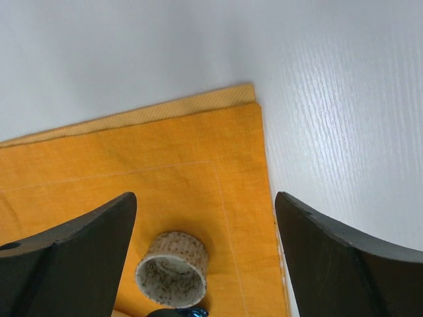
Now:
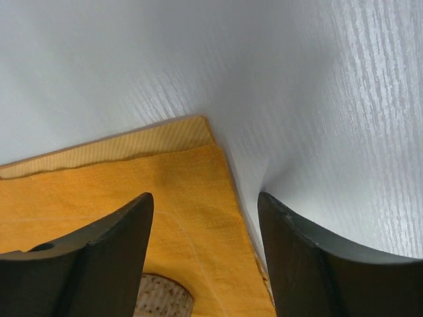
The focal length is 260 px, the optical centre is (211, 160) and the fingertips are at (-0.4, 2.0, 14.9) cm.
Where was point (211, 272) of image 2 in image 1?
[232, 219]
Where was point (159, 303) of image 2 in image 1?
[187, 248]
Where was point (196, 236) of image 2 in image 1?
[227, 183]
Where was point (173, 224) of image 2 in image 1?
[210, 174]
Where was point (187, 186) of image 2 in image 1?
[231, 136]
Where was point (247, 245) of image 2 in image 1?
[267, 186]
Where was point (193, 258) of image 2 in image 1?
[219, 206]
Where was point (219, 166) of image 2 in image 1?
[258, 119]
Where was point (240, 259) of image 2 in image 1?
[260, 200]
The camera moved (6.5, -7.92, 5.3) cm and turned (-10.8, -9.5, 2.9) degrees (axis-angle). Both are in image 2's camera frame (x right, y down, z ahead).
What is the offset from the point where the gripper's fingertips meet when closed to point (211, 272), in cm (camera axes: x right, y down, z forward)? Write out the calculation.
Match in image 1: (232, 219)
Lens distortion: small
Without the rotation = (232, 219) rotated by (10.8, 9.5, -2.9) degrees = (277, 168)
Parallax in y = 168 - 272 = -104 px
Pixels from centre = 168 - 160 = 8 px
Depth = (focal length * move down - pixels from centre * move ahead) / parallax = (260 * (-7.92) - 8 * 5.3) / (-104) = (-2059.2 - 42.4) / (-104) = -2101.6 / (-104) = 20.2 cm
Right of the camera = (x - centre x) * depth / focal length = (211 - 211) * 20.2 / 260 = 0.0 cm
Down from the camera = (y - centre y) * depth / focal length = (272 - 160) * 20.2 / 260 = 8.7 cm
Offset = (right, down, depth) - fingertips = (0.0, 8.7, 20.2) - (-0.4, 2.0, 14.9) = (0.4, 6.7, 5.3) cm
Would closing now pinch that exact spot? no
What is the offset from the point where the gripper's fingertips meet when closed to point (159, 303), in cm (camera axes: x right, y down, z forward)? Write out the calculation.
Match in image 1: (187, 248)
Lens distortion: small
Without the rotation = (187, 248) rotated by (10.8, 9.5, -2.9) degrees = (234, 196)
Parallax in y = 196 - 303 = -107 px
Pixels from centre = 196 - 160 = 36 px
Depth = (focal length * move down - pixels from centre * move ahead) / parallax = (260 * (-7.92) - 36 * 5.3) / (-107) = (-2059.2 - 190.8) / (-107) = -2250 / (-107) = 21.0 cm
Right of the camera = (x - centre x) * depth / focal length = (159 - 211) * 21.0 / 260 = -4.2 cm
Down from the camera = (y - centre y) * depth / focal length = (303 - 160) * 21.0 / 260 = 11.6 cm
Offset = (right, down, depth) - fingertips = (-4.2, 11.6, 21.0) - (-0.4, 2.0, 14.9) = (-3.8, 9.6, 6.1) cm
Would closing now pinch that exact spot? no
